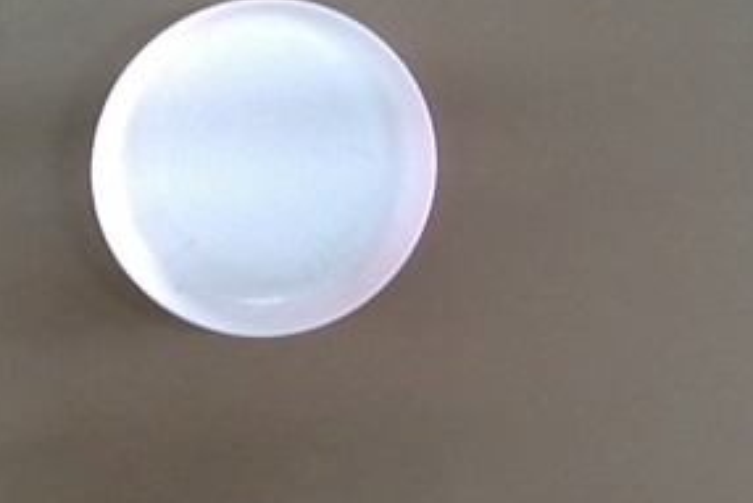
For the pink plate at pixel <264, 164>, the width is 7.4 inches.
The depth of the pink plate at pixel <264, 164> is 22.1 inches.
